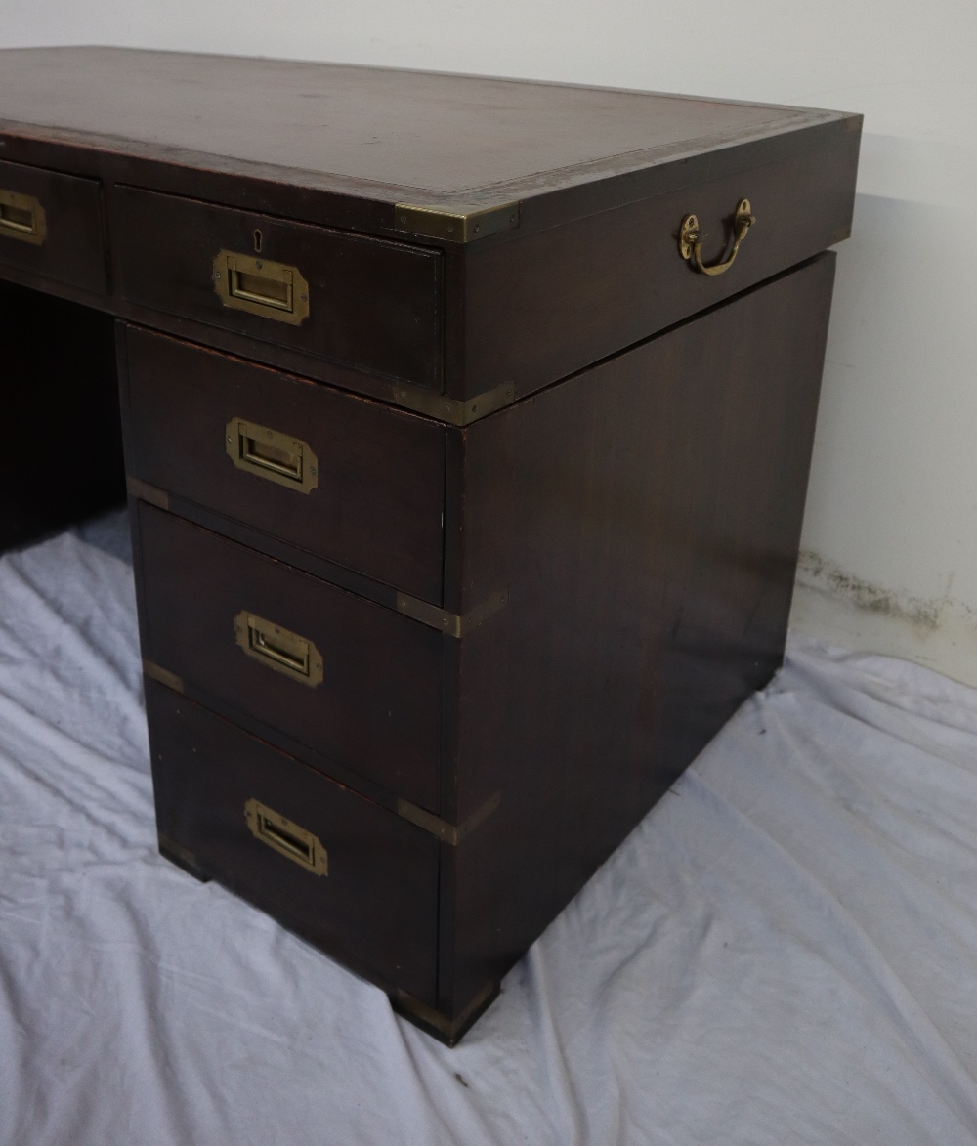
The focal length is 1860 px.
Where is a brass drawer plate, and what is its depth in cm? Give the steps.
Location: (261, 286)
Edge pixels: (214, 267), (308, 307)
Size in the image = √((308 - 214)² + (307 - 267)²) = 102 px
Actual size ≈ 9.2 cm
Distance from the camera = focal length × actual size / size in the image = 1860 × 9.2 / 102 = 167.8 cm
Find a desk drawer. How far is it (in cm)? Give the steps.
Location: (287, 278)
Edge pixels: (118, 233), (439, 329)
Size in the image = √((439 - 118)² + (329 - 233)²) = 335 px
Actual size ≈ 29.5 cm
Distance from the camera = focal length × actual size / size in the image = 1860 × 29.5 / 335 = 163.8 cm
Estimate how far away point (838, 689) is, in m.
2.491
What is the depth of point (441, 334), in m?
1.551
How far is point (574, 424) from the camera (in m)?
1.744
